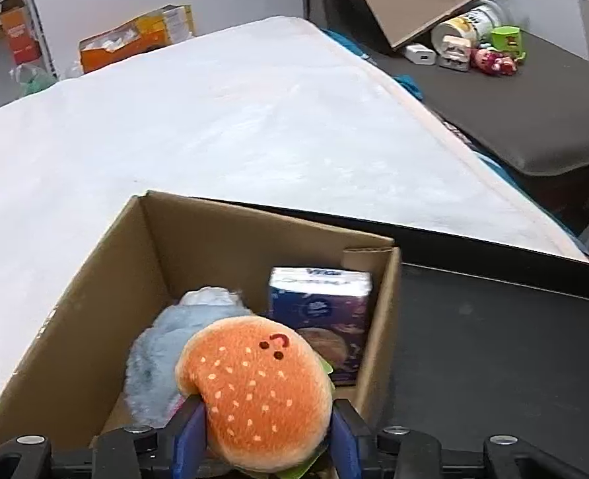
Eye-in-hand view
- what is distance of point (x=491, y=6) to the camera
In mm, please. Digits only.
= 740
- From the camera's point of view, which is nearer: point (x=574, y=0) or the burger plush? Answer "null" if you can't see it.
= burger plush
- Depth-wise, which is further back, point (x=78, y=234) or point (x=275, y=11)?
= point (x=275, y=11)
